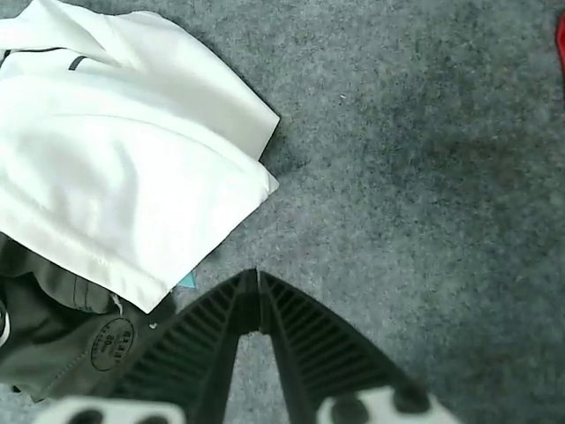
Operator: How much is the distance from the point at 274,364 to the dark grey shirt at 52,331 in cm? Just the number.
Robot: 13.0
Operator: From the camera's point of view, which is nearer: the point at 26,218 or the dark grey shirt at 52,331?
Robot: point at 26,218
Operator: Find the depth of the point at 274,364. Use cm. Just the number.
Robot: 25.4
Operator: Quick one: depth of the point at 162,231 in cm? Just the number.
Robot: 21.0
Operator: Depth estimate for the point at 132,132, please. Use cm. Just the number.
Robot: 19.5
